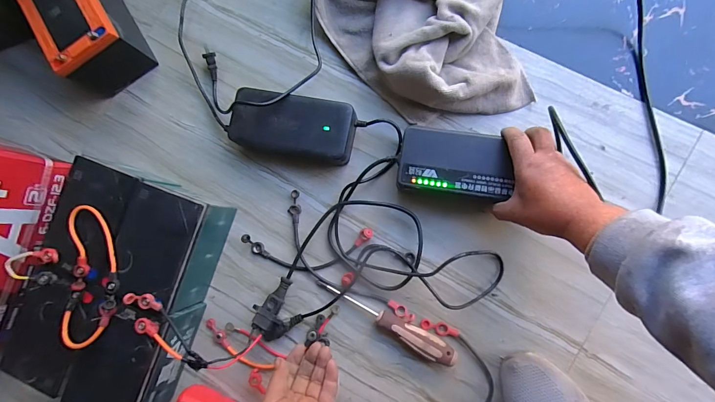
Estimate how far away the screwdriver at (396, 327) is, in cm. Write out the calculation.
Edges: (316, 283), (455, 360)
Actual size across the view ≈ 21.4 cm
Size in the image = √((455 − 316)² + (360 − 283)²) = 159 px
Focal length ≈ 340 px
Depth = focal length × actual size / size in the image = 340 × 21.4 / 159 = 45.8 cm
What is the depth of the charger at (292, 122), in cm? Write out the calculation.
Edges: (230, 114), (354, 138)
Actual size across the view ≈ 17.8 cm
Size in the image = √((354 − 230)² + (138 − 114)²) = 126 px
Depth = focal length × actual size / size in the image = 340 × 17.8 / 126 = 48.0 cm
